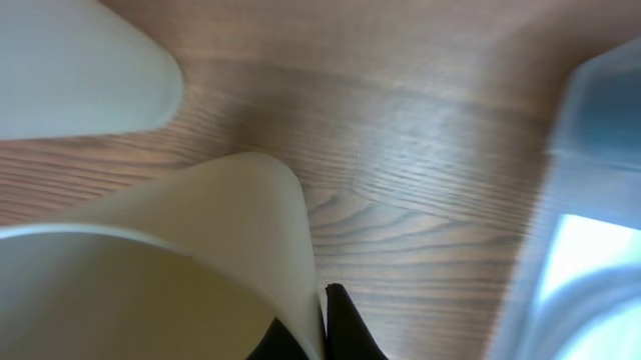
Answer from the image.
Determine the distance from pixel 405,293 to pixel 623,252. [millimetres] About 170mm apart.
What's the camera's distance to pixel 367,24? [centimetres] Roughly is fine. 24cm from the camera.
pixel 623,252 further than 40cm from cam no
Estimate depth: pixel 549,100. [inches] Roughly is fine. Pixel 549,100 sits about 9in away.
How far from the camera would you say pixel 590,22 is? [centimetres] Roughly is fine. I'd estimate 23cm.
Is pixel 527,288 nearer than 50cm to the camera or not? yes
